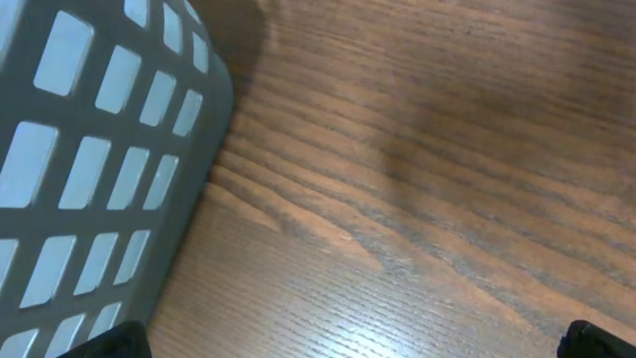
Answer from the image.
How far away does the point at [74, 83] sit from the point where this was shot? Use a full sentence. From the lens, the point at [74, 83] is about 134 mm away.
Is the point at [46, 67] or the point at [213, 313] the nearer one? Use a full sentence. Of the point at [213, 313] and the point at [46, 67], the one nearer the lens is the point at [46, 67].
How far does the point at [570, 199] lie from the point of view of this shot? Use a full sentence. In camera coordinates, the point at [570, 199] has a depth of 188 mm.
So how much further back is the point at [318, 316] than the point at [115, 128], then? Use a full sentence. The front-to-back separation from the point at [115, 128] back to the point at [318, 316] is 62 mm.
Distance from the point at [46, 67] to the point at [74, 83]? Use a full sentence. The straight-line distance between the point at [74, 83] and the point at [46, 67] is 11 mm.
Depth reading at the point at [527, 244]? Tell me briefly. The point at [527, 244] sits 191 mm from the camera.
